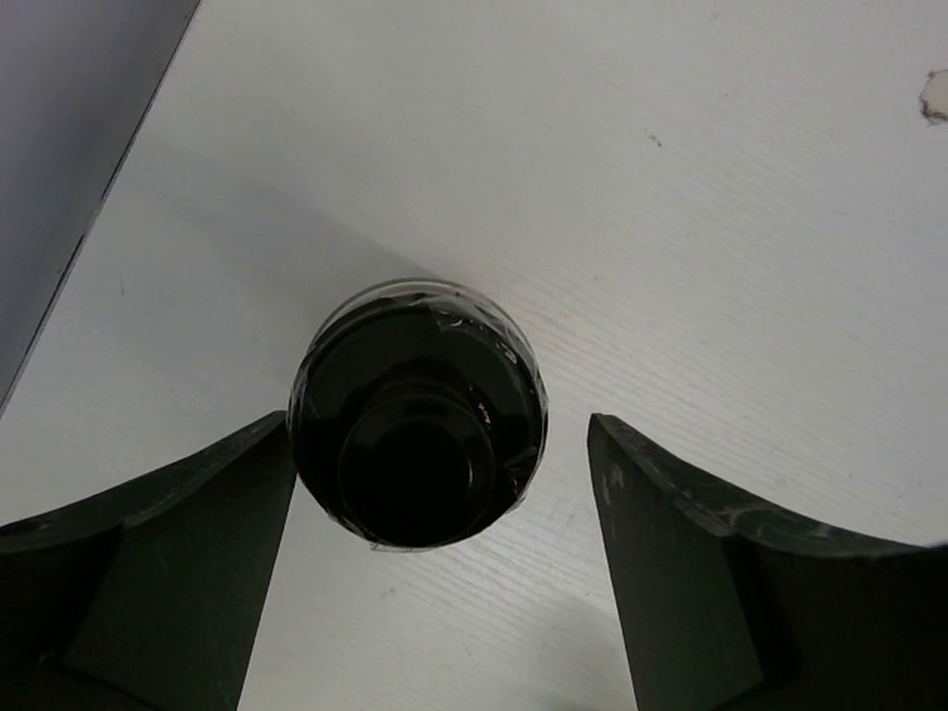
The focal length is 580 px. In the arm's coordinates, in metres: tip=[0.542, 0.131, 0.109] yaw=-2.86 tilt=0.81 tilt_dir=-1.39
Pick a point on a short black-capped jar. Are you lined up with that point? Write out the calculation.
Short black-capped jar: pixel (419, 399)
Going straight down, the gripper lands at: (441, 426)
Offset right in the image ≈ -0.006 m
Offset up in the image ≈ 0.013 m
Image right, in the arm's axes = (cos(yaw), sin(yaw)) = (cos(-2.86), sin(-2.86)) = (-0.961, -0.278)
Image up, in the arm's axes = (-sin(yaw), cos(yaw)) = (0.278, -0.961)
Move = offset right × image right + offset up × image up = -0.006 × (-0.961, -0.278) + 0.013 × (0.278, -0.961) = (0.009, -0.011) m
New position = tip + move = (0.542, 0.131) + (0.009, -0.011) = (0.551, 0.120) m
Length of the move = √(0.009² + (-0.011)²) = 0.014 m
Lined up (within 0.02 m)? 0.014 < 0.02, so yes
